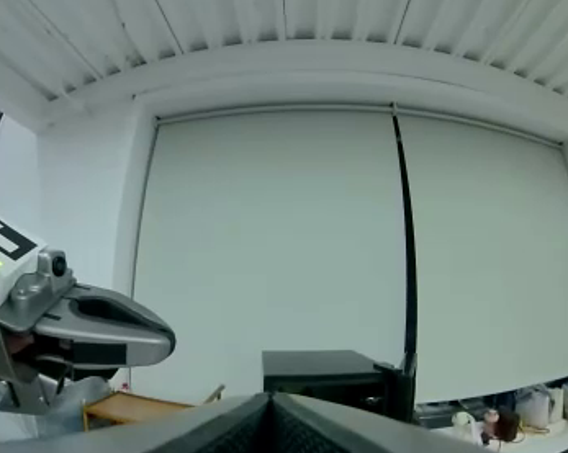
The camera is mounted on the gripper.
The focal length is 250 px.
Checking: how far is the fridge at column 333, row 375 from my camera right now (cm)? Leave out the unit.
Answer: 58.9
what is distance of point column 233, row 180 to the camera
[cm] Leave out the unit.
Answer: 160.3
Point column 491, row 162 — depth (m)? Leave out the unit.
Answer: 1.575
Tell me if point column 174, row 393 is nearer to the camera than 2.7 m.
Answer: Yes
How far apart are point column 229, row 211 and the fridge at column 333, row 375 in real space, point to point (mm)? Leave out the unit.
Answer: 1175
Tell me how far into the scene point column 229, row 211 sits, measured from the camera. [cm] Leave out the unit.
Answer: 154.1
